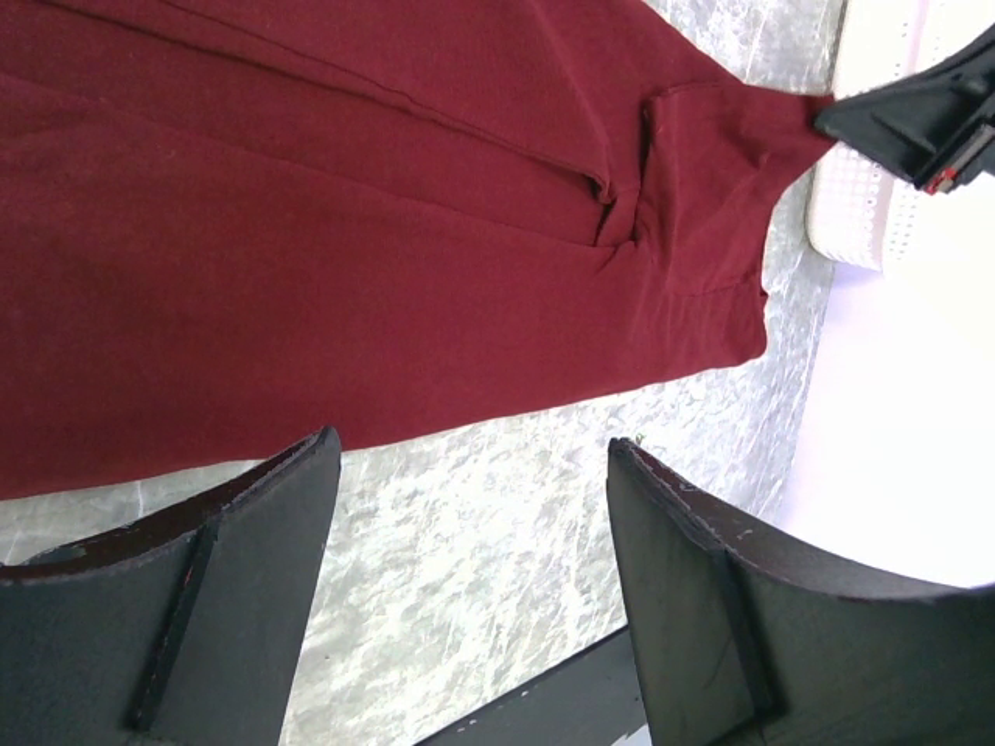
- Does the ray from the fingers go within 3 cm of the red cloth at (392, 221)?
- no
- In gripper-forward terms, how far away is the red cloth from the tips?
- 13.5 cm
